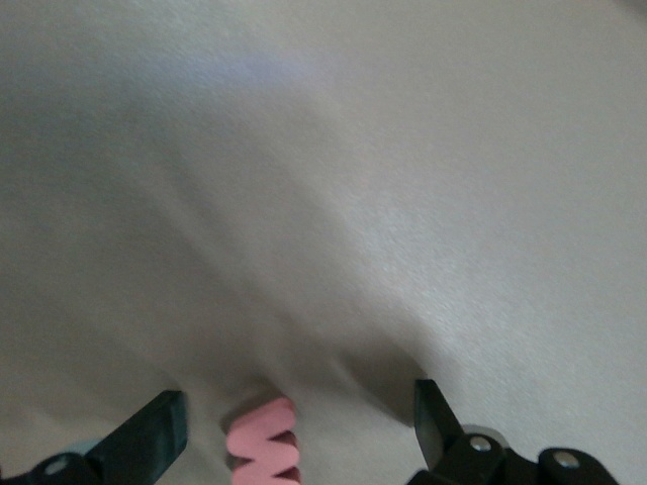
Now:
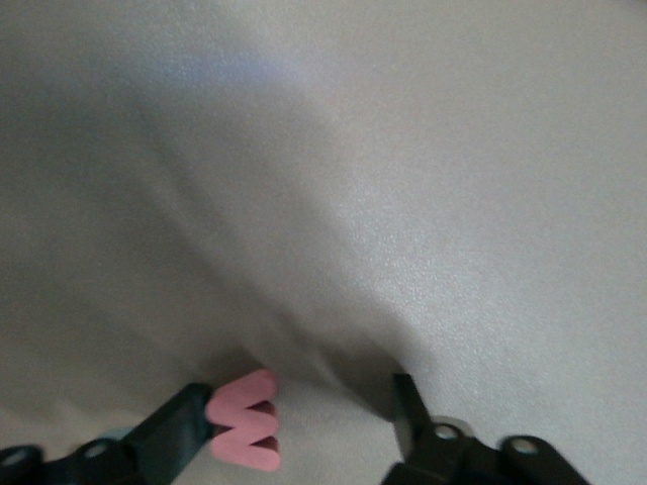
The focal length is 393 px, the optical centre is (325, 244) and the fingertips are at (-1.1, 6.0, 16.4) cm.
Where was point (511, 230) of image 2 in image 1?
[527, 234]
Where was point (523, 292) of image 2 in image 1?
[541, 295]
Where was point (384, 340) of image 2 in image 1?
[404, 344]
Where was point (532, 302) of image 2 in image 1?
[551, 305]
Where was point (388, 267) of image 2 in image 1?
[403, 270]
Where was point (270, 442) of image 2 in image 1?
[293, 473]
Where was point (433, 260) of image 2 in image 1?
[448, 262]
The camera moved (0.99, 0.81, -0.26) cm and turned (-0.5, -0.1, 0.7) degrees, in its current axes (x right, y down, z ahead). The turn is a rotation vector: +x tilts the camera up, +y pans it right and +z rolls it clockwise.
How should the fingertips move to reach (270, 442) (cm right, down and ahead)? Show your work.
Match in image 1: (293, 473)
Lens distortion: small
Without the rotation = (293, 473) rotated by (0.5, 0.1, -0.7) degrees = (297, 469)
Parallax in x = 297 − 270 = 27 px
Pixels from centre = 297 − 325 = -28 px
Depth = (focal length × move right − pixels from centre × move ahead) ÷ parallax = (393 × 0.99 − (-28) × (-0.26)) ÷ 27 = (389.07 − 7.28) ÷ 27 = 381.79 ÷ 27 = 14.1 cm
Right of the camera = (x − centre x) × depth ÷ focal length = (270 − 325) × 14.1 ÷ 393 = -2.0 cm
Down from the camera = (y − centre y) × depth ÷ focal length = (442 − 244) × 14.1 ÷ 393 = 7.1 cm
Offset = (right, down, depth) − fingertips = (-2.0, 7.1, 14.1) − (-1.1, 6.0, 16.4) = (-0.9, 1.1, -2.3) cm
Between the fingers? yes
